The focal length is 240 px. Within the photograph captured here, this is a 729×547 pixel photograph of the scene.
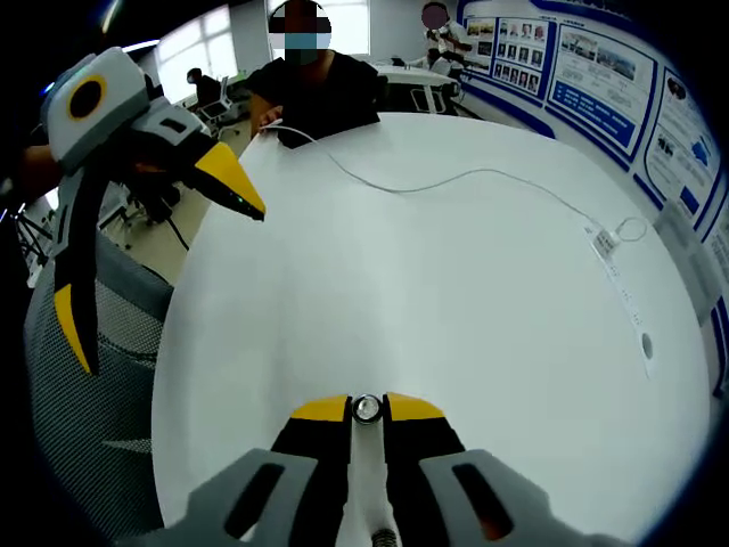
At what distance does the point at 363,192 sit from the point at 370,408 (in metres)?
0.257

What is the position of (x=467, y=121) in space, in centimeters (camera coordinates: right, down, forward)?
(27.1, -44.1, 51.2)

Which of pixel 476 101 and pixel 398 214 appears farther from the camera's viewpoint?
pixel 476 101

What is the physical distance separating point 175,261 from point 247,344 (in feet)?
5.652

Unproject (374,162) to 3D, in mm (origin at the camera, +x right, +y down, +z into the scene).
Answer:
(9, -185, 340)

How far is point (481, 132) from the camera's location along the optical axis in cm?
45.9

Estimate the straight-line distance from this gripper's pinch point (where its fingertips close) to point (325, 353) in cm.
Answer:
6.1

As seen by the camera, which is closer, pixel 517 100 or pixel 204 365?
pixel 204 365

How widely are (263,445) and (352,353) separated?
9.9 centimetres

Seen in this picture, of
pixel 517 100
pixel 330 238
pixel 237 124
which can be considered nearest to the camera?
pixel 330 238

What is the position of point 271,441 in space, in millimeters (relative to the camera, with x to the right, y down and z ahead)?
(-69, 113, 133)

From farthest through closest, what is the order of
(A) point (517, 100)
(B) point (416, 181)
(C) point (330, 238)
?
(A) point (517, 100)
(B) point (416, 181)
(C) point (330, 238)

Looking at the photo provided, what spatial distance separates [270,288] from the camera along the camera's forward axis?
208 millimetres

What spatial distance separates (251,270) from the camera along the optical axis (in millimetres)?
222

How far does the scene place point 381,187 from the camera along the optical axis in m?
0.296

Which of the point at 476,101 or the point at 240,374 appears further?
the point at 476,101

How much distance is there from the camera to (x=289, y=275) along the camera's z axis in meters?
0.217

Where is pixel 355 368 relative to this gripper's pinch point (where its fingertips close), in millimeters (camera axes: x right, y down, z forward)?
(-13, 1, 42)

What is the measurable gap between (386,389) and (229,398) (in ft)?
0.402

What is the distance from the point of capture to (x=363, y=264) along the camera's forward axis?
22.2 centimetres

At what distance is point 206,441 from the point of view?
0.125 meters

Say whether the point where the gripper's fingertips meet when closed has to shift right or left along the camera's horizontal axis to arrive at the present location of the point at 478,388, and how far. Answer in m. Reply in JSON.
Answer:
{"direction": "right", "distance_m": 0.079}

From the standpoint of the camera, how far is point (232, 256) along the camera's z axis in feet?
0.764

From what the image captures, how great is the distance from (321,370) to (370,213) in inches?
7.00

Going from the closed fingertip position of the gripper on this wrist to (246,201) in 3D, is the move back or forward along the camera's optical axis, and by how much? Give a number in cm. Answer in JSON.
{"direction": "back", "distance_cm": 3.2}

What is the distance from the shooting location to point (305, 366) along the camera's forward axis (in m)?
0.168

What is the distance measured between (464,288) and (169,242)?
6.972 ft
